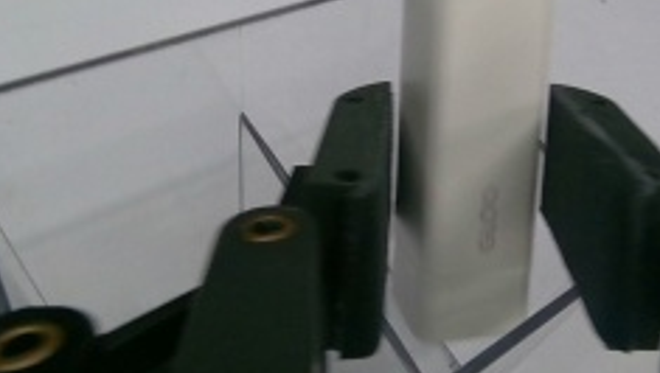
Estimate depth: the spot at pixel (18,4).
[A] 46.7 centimeters
[B] 23.7 centimeters
=> [B]
Let me check the distance from the spot at pixel (60,113) to the spot at pixel (195,150).
[A] 9.5 centimeters
[B] 5.0 centimeters
[C] 2.6 centimeters
=> [C]
I need the actual distance from the spot at pixel (4,175) to the spot at pixel (310,9), not the on-screen one.
[A] 2.9 centimeters
[B] 5.2 centimeters
=> [B]
How much distance separates the camera from the spot at pixel (4,175)?
[A] 9.5 centimeters
[B] 5.3 centimeters
=> [A]
How distant is the spot at pixel (167,105) from the spot at pixel (18,4)?
[A] 16.9 centimeters
[B] 9.3 centimeters
[C] 30.5 centimeters
=> [A]
